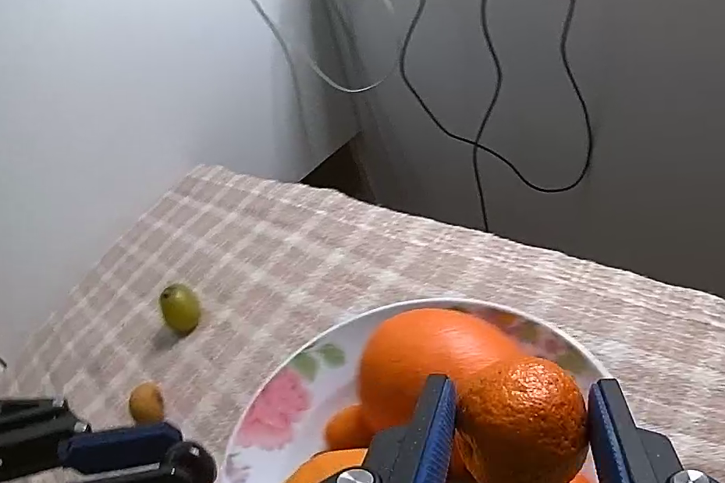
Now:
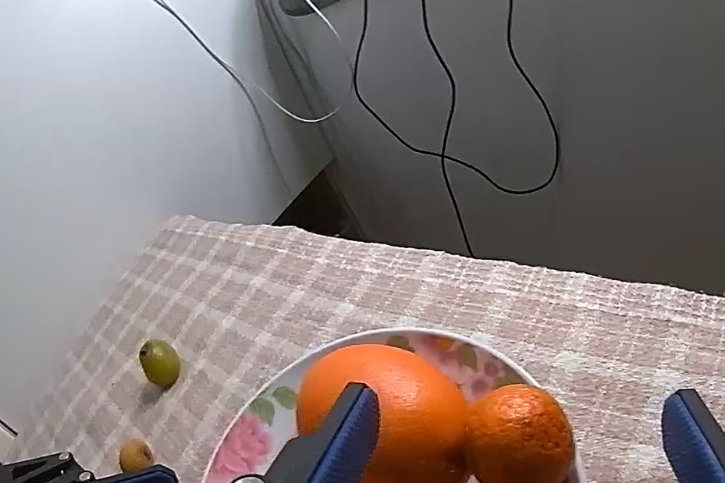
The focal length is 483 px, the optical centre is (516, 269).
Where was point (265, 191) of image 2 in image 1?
[291, 152]
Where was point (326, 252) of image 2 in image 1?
[368, 219]
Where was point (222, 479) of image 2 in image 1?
[257, 435]
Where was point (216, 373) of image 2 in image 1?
[242, 325]
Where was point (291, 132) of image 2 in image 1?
[324, 98]
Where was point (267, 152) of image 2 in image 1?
[298, 115]
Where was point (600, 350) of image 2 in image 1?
[644, 344]
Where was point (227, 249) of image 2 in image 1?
[259, 203]
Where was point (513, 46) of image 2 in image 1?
[565, 48]
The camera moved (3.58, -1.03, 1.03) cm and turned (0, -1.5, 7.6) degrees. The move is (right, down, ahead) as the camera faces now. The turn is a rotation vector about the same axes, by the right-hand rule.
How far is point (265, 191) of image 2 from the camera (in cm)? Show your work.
Match in image 1: (291, 152)
Lens distortion: too large to triangulate
Estimated depth ≈ 61.9 cm
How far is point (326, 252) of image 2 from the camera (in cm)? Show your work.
Match in image 1: (368, 219)
Lens distortion: too large to triangulate
Estimated depth ≈ 33.4 cm
